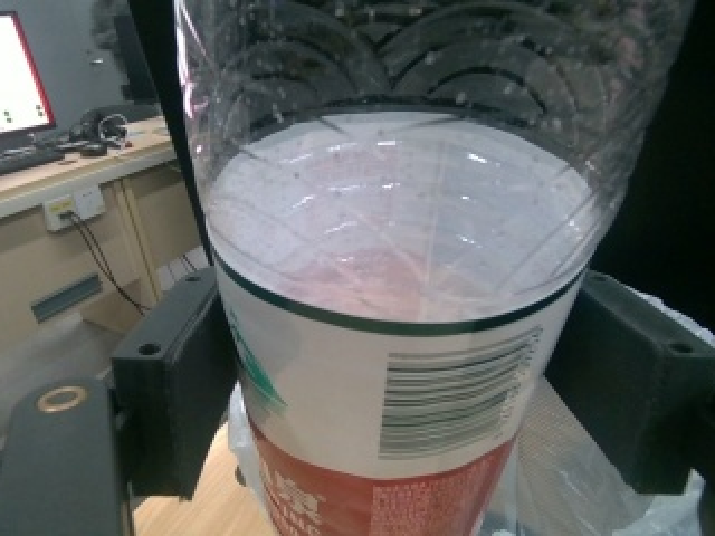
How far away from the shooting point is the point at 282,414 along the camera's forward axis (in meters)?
0.072

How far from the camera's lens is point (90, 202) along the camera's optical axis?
1.420m

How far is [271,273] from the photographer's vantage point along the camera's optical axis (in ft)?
0.198

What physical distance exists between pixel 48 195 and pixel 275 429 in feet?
5.000

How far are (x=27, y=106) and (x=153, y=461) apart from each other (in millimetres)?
1887

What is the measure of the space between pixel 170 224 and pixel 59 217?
396 mm

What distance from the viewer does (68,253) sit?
1.409 metres

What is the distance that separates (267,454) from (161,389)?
23 mm

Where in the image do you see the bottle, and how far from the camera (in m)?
(392, 336), 0.059 m

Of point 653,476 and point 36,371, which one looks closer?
point 653,476

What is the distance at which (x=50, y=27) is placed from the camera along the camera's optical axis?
3.834 m

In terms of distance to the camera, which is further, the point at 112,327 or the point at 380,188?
the point at 112,327

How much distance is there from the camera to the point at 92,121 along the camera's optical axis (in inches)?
66.86

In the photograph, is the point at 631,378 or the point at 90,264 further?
the point at 90,264

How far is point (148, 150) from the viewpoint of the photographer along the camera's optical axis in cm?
157.5

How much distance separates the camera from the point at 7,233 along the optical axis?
126.1cm

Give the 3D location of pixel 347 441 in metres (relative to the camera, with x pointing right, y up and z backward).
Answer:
(-0.002, -0.025, -0.069)

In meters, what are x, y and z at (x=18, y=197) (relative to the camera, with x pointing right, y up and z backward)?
(-0.906, 0.188, -1.256)
